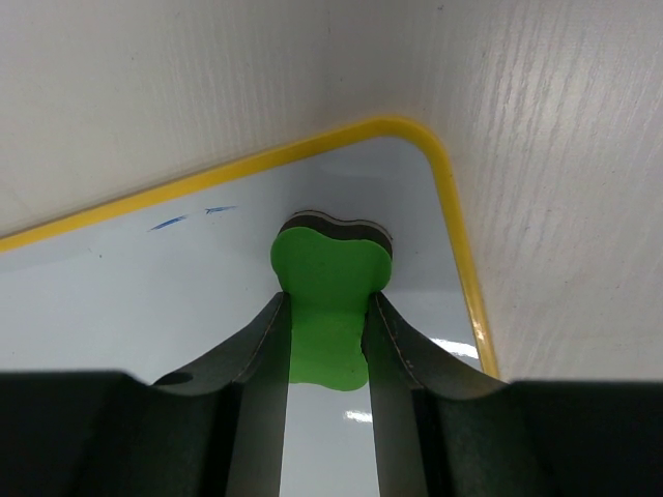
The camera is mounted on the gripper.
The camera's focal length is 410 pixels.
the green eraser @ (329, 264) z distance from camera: 13.6cm
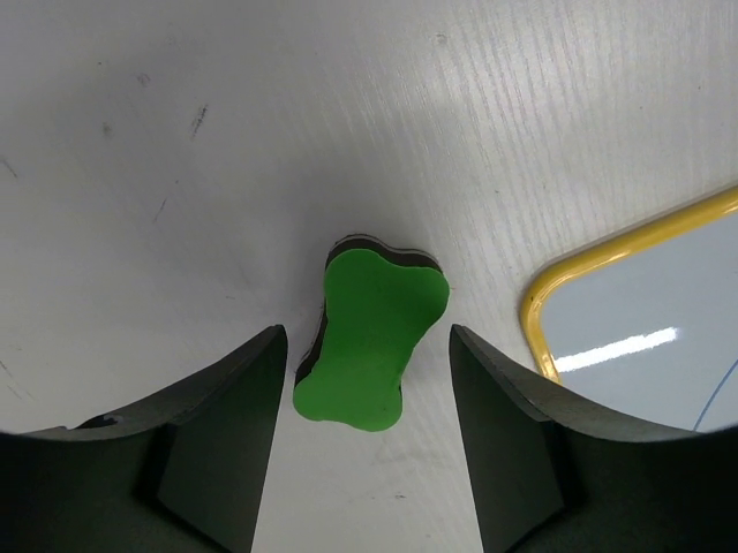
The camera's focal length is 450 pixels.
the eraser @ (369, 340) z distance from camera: 15.4cm
